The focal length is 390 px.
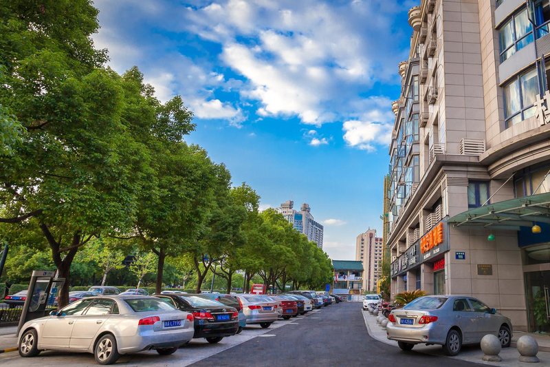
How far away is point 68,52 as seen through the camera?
477 inches

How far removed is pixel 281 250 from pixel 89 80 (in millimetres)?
33790

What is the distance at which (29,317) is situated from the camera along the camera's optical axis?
467 inches

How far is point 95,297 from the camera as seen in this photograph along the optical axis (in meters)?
9.06

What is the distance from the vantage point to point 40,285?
12.2m

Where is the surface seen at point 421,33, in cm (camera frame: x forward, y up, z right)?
(2830, 1085, 1057)

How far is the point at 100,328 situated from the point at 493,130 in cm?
1726

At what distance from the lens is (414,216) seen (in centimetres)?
2978

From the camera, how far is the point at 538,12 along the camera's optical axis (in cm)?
1552

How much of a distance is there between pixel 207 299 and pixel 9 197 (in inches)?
298

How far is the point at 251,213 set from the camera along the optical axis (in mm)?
36906

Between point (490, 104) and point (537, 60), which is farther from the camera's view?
point (490, 104)

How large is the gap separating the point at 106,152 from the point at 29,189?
335cm

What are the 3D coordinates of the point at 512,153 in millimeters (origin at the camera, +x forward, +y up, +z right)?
(15477, 1197, 9401)

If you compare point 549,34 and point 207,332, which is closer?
point 207,332

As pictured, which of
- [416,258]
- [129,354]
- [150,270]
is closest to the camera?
[129,354]

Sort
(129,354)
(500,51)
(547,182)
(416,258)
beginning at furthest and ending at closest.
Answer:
1. (416,258)
2. (500,51)
3. (547,182)
4. (129,354)

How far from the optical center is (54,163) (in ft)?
32.0

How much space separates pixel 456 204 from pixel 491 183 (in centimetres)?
188

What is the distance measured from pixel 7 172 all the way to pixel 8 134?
3.41 m

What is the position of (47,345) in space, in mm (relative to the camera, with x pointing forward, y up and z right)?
(8648, -3588, -5040)

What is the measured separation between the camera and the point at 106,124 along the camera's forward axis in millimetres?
10703
